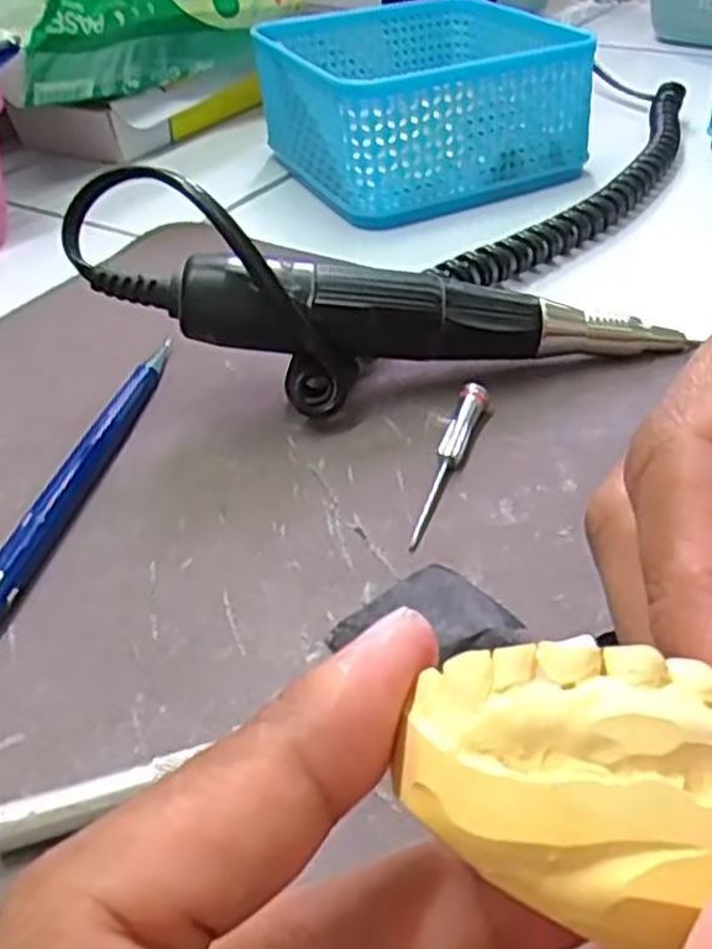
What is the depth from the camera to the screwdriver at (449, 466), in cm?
23.1
